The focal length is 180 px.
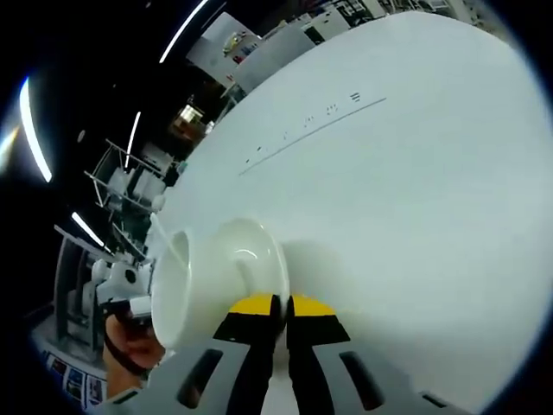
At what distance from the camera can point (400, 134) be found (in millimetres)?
149

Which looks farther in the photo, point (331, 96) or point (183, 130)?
point (183, 130)

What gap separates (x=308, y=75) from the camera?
1.257 ft

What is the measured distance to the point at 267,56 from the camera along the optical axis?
0.66 metres

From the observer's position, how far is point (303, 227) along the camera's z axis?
0.19m

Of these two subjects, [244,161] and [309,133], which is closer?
[309,133]

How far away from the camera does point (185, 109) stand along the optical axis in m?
4.36

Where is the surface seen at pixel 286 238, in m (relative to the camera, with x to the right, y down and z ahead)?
(0.007, 0.032, 0.200)

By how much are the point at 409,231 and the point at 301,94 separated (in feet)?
1.18

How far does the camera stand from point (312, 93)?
31.6cm

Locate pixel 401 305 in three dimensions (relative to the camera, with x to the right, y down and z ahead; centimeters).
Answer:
(8.5, 6.8, 9.4)

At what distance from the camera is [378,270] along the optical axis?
0.12 metres

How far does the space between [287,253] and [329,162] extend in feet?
0.37

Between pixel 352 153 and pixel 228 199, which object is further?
pixel 228 199

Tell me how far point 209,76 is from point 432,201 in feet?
20.10

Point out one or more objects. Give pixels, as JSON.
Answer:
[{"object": "saucer", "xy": [258, 258]}]

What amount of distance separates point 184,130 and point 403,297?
605.0cm

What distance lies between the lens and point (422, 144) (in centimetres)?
12.7
